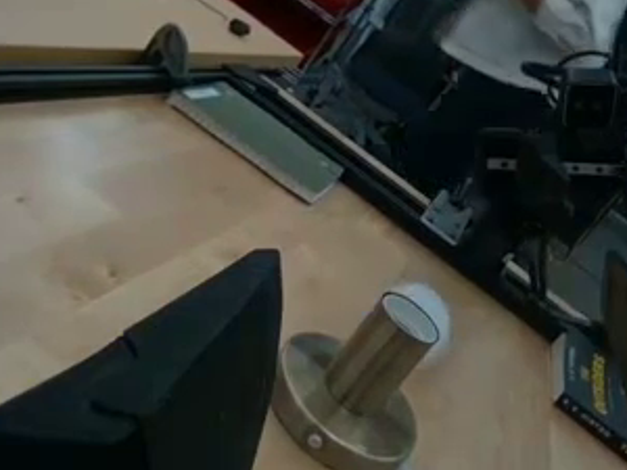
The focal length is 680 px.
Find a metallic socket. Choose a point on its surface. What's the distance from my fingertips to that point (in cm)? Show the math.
Where the fingertips would meet: at (441, 277), depth ≈ 11.0 cm
Metallic socket: at (339, 402), depth ≈ 38.6 cm
Forward = object depth − fingertip depth = 38.6 − 11.0 = 27.6 cm
Right of the fingertips ≈ -3.3 cm
Down from the fingertips ≈ 11.9 cm
Total distance = √(forward² + right² + down²) = √(27.6² + (-3.3)² + 11.9²) = 30.2 cm
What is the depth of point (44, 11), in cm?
62.5
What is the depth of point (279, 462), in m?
0.33
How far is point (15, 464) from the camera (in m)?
0.04
